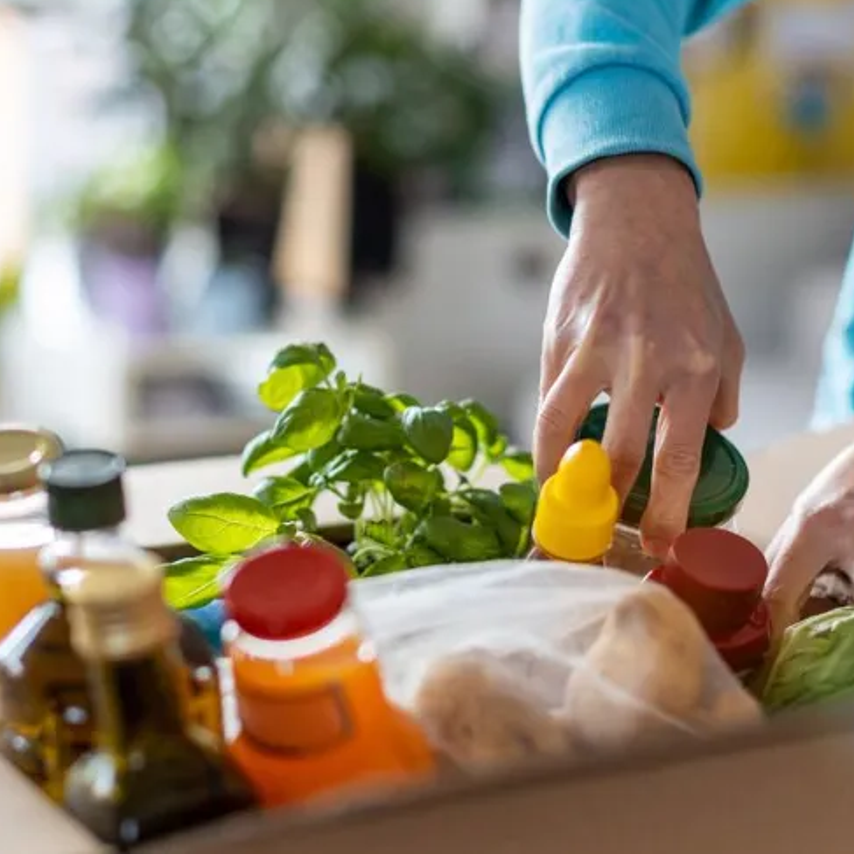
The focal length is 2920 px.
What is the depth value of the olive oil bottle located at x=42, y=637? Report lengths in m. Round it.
Its depth is about 1.1 meters.

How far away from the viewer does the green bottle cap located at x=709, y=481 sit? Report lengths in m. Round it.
I'd say 1.4 meters.

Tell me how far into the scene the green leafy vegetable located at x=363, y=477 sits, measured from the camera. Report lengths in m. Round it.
1.4 meters from the camera.

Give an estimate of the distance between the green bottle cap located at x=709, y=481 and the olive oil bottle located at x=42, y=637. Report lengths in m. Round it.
About 0.4 meters, straight-line.

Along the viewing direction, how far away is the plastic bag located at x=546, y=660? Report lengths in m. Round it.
Close to 1.2 meters.

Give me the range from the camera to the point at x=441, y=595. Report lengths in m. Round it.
The camera is 1.2 meters from the point at x=441, y=595.

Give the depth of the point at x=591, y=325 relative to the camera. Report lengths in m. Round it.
Its depth is about 1.4 meters.

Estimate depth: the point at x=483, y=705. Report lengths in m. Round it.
Estimated at 1.1 meters.

